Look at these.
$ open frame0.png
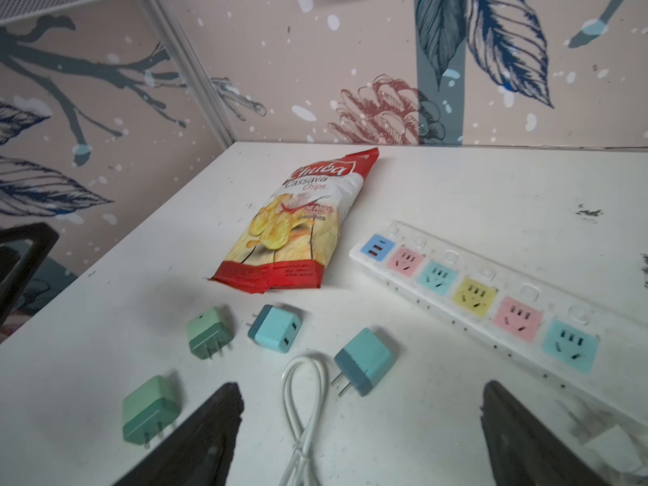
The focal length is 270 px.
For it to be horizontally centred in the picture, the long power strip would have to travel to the left.
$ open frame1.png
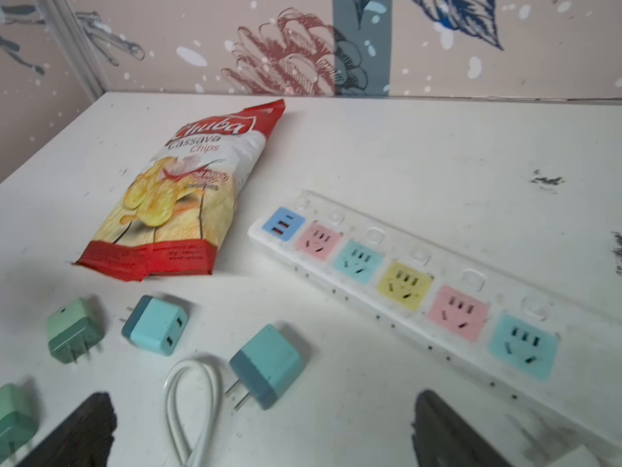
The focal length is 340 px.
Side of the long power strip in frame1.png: right.
